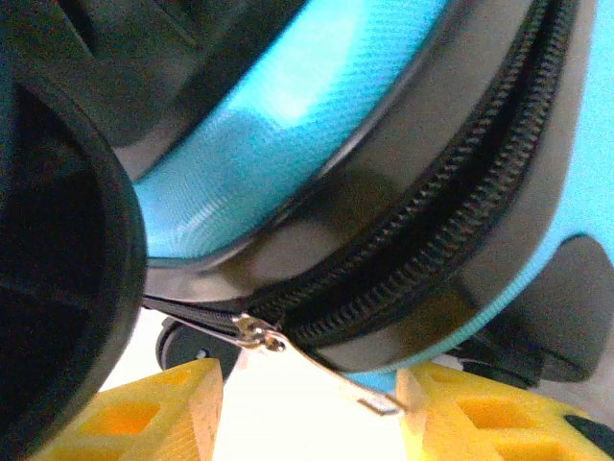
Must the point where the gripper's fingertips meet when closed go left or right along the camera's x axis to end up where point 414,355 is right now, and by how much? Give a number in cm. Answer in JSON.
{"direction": "right", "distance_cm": 2.1}

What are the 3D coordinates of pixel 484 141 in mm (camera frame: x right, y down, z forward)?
(30, -16, 64)

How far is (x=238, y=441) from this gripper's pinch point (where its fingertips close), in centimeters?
19.5

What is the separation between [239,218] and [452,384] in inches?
2.09

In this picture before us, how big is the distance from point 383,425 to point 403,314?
0.128 metres

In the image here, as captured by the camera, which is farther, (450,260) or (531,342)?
(531,342)

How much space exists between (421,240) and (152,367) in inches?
18.59

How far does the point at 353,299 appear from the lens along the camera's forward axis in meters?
0.072

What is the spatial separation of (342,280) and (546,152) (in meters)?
0.042

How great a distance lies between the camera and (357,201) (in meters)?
0.063

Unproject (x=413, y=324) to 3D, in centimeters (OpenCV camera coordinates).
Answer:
(2.0, 1.7, 7.1)

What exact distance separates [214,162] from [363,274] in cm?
3.3

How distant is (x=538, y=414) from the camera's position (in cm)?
6.4

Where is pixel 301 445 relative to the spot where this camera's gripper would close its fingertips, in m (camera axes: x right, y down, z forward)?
(-0.004, 0.080, 0.112)

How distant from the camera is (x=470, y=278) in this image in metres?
0.068

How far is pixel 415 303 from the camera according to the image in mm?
69

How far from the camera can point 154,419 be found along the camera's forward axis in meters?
0.064

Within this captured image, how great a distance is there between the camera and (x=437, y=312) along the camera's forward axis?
0.070m

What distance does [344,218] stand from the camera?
64mm

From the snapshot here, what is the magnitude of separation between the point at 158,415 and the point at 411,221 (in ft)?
0.183

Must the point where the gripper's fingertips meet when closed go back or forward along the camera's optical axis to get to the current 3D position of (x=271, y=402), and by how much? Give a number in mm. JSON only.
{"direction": "forward", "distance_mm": 153}

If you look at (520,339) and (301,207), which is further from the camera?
(520,339)

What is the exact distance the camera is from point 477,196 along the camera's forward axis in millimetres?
66

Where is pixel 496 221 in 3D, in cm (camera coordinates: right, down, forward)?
(3.4, -0.2, 6.7)
